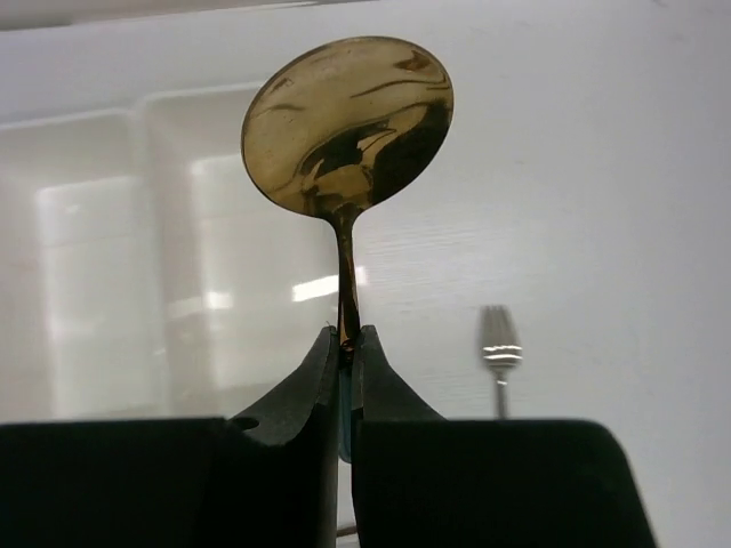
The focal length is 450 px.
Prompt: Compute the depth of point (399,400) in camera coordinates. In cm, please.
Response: 8

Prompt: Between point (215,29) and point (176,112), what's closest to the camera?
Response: point (176,112)

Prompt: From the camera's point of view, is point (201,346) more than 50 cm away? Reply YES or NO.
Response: NO

